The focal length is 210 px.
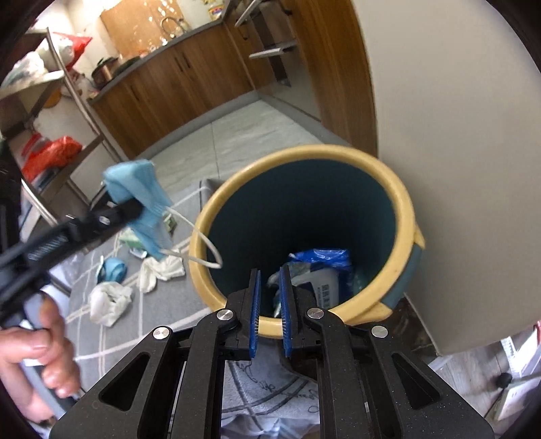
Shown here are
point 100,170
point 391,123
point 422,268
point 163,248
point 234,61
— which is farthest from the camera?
point 234,61

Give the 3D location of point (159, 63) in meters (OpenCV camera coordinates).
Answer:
(-0.815, -1.169, 1.013)

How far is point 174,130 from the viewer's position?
1.429 m

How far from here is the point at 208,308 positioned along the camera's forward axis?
0.213 metres

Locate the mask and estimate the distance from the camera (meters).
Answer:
(142, 196), 0.145 meters

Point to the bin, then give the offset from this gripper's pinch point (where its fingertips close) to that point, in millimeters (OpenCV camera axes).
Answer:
(404,209), offset (129, -50, 44)

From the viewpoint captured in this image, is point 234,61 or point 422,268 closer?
point 422,268

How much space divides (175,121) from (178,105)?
0.132m

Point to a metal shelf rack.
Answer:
(78, 100)

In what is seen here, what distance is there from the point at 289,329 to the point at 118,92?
72.60 inches

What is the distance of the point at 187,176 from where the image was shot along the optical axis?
984 mm

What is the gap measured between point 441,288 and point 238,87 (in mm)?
1694

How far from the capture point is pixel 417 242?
153 millimetres

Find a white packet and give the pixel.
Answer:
[326,285]

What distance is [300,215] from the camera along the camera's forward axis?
36.7cm

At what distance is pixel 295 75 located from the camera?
607 millimetres

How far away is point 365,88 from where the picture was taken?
33.0cm

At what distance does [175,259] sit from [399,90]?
1.163 ft

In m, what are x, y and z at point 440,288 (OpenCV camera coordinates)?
(0.245, 0.094, 0.216)

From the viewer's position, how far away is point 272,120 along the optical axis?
108.2 centimetres

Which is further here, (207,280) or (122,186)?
(207,280)
